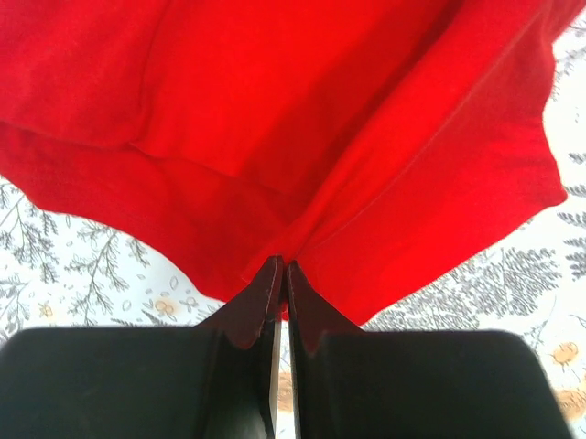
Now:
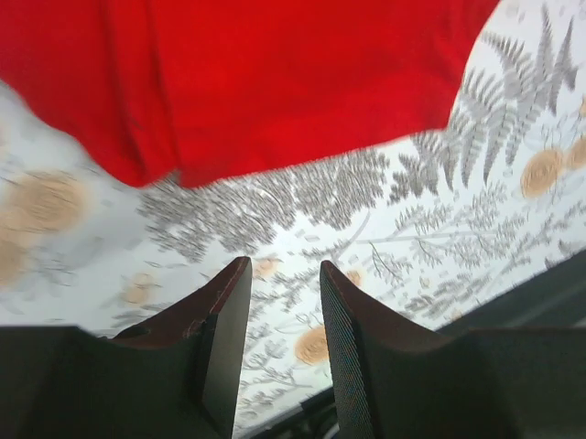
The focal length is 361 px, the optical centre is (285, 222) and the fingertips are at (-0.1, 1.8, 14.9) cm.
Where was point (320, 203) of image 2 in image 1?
[498, 303]
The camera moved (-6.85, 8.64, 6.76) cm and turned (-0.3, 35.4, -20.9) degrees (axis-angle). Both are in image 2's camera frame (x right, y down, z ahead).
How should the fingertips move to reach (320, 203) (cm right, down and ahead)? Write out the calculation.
Same point in image 1: (498, 303)
Lens distortion: small
Corrected for the turn = (498, 303) rotated by (0.3, -35.4, 20.9) degrees = (222, 316)
Parallax in y = 316 - 203 = 113 px
Pixels from centre = 316 - 222 = 94 px
Depth = (focal length × move down - pixels from centre × move ahead) / parallax = (361 × 8.64 - 94 × 6.76) / 113 = (3119.04 - 635.44) / 113 = 2483.6 / 113 = 22.0 cm
Right of the camera = (x - centre x) × depth / focal length = (320 - 285) × 22.0 / 361 = 2.1 cm
Down from the camera = (y - centre y) × depth / focal length = (203 - 222) × 22.0 / 361 = -1.2 cm
From the fingertips = (right, down, depth) - fingertips = (2.1, -1.2, 22.0) - (-0.1, 1.8, 14.9) = (2.2, -3.0, 7.1) cm
Would the fingertips close on that exact spot? no
